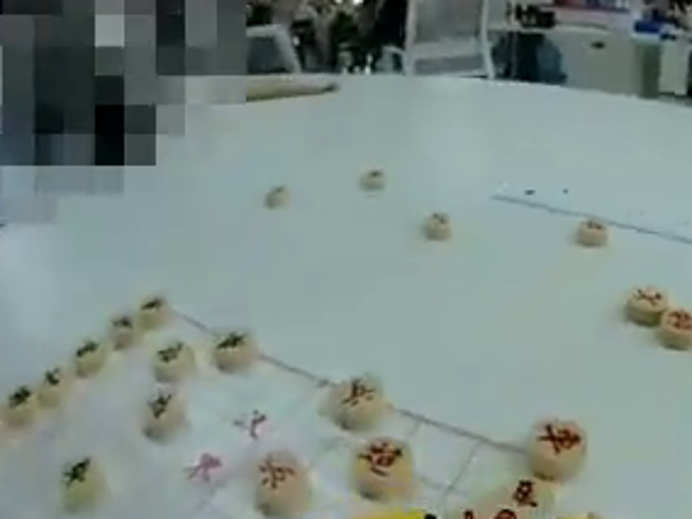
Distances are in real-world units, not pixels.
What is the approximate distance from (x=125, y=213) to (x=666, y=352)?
56.1 centimetres

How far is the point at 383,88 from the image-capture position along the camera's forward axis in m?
1.02

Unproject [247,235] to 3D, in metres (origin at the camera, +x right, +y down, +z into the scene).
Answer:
(-0.089, -0.022, 0.456)

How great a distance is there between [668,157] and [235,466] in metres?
0.57

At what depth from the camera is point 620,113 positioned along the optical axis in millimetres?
715

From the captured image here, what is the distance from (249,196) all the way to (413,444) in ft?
1.25

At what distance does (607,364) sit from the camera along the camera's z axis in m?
0.24

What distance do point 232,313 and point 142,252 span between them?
167 millimetres

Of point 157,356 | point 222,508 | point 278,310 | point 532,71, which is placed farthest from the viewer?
point 532,71

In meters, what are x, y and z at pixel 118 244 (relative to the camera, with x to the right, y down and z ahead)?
(-0.235, -0.016, 0.490)

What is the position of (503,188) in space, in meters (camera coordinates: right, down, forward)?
(0.148, -0.069, 0.474)

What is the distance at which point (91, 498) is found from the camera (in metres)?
0.21

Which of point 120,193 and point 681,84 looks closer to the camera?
point 120,193

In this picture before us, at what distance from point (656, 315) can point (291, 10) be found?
214.96 inches

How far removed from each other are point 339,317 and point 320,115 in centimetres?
60.5

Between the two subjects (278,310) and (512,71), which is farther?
(512,71)

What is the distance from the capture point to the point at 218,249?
1.439ft

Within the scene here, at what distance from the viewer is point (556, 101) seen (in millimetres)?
809

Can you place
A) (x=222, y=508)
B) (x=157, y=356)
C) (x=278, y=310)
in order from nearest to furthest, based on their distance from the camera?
1. (x=222, y=508)
2. (x=157, y=356)
3. (x=278, y=310)

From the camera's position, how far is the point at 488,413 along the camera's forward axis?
0.763 ft

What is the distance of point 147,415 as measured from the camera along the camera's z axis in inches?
9.98

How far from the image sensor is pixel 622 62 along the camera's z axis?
2.64 metres

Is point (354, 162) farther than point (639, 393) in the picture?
Yes
